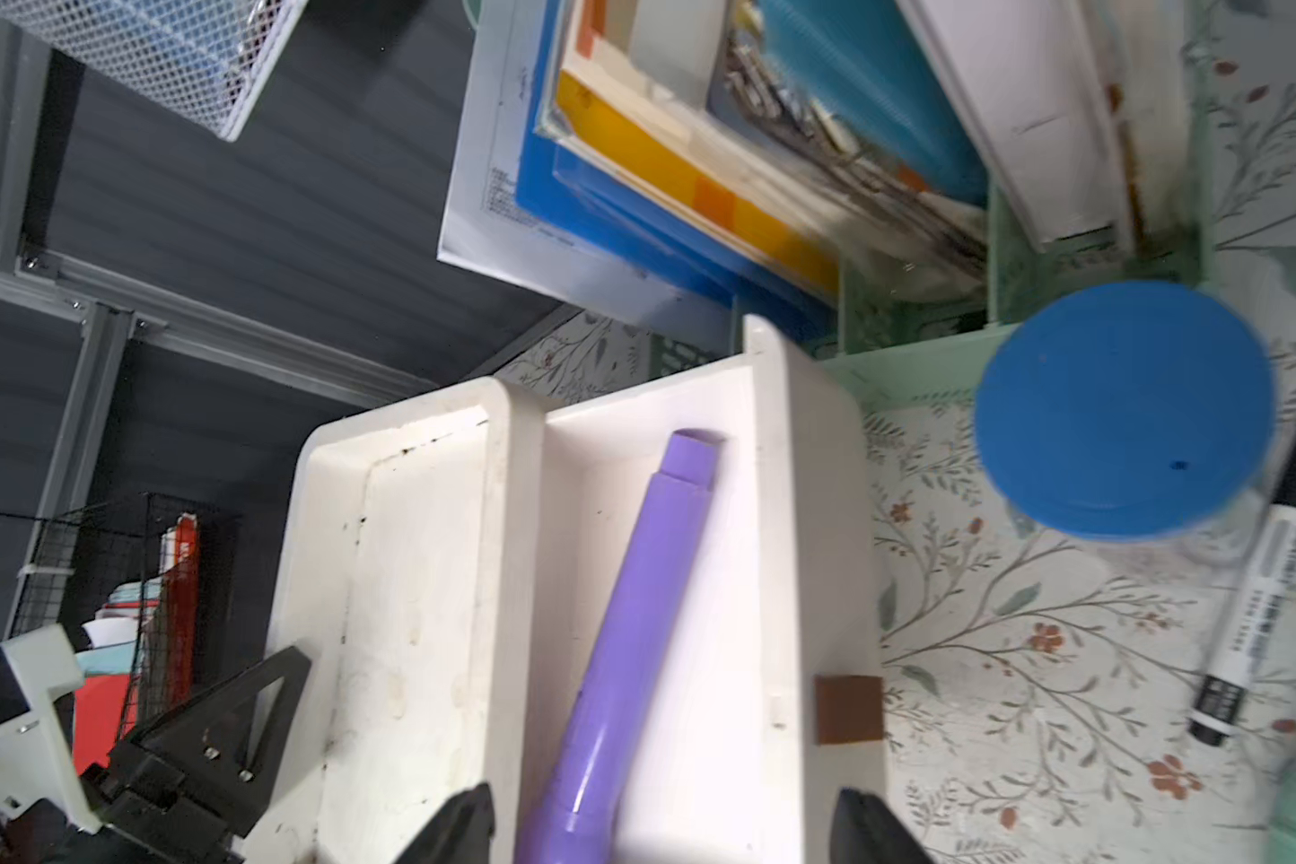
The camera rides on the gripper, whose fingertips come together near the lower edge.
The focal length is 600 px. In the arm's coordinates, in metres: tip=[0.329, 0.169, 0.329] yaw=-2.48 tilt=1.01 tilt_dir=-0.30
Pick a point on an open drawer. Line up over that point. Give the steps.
Open drawer: at (776, 551)
Where the gripper would land: (1081, 731)
Error right in the picture ≈ -0.040 m
Error up in the picture ≈ 0.062 m
Picture right, in the arm's axes = (cos(yaw), sin(yaw)) = (cos(-2.48), sin(-2.48)) = (-0.789, -0.614)
Picture up, in the arm's axes = (-sin(yaw), cos(yaw)) = (0.614, -0.789)
Move = error right × picture right + error up × picture up = -0.040 × (-0.789, -0.614) + 0.062 × (0.614, -0.789) = (0.070, -0.024) m
Target = tip + move = (0.329, 0.169) + (0.070, -0.024) = (0.399, 0.145) m
Distance to move = √(0.070² + (-0.024)²) = 0.074 m
Lined up before moving (within 0.02 m)? 0.074 ≥ 0.02, so no
